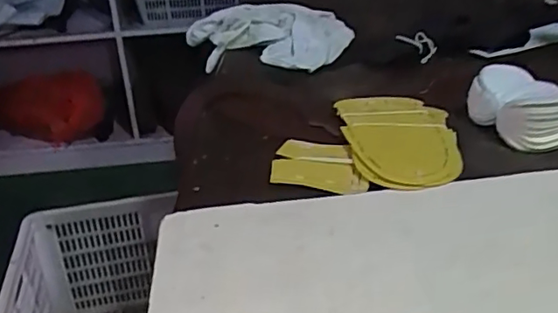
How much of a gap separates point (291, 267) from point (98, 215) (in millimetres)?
1068

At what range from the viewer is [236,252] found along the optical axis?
41.8 centimetres

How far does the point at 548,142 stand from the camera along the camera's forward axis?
53.2cm

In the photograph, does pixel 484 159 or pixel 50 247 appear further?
pixel 50 247

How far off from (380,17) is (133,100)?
4.942 ft

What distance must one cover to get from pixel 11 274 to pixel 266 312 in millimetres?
936

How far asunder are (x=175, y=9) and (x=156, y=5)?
0.072 m

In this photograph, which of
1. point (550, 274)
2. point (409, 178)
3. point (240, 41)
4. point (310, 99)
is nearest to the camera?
point (550, 274)

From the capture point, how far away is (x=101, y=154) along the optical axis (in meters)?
2.209

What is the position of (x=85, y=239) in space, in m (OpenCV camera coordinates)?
(-0.462, 0.197, 1.377)

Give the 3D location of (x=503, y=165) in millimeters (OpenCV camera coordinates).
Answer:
(197, 8, 506)

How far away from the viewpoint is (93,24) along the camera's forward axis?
8.033ft

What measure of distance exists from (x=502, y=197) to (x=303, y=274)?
180 millimetres

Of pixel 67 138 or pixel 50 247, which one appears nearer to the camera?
pixel 50 247

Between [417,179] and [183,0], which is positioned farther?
[183,0]

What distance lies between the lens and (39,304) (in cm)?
131.1

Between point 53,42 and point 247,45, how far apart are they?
56.09 inches

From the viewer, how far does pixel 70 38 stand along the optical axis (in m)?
2.044

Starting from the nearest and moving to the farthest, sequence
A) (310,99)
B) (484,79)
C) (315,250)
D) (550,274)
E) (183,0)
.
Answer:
1. (550,274)
2. (315,250)
3. (484,79)
4. (310,99)
5. (183,0)

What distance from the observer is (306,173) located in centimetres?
50.1

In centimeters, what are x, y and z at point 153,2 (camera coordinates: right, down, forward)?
(-46.6, -57.3, 214.3)

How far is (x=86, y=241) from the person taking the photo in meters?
1.381

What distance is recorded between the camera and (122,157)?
7.237 ft
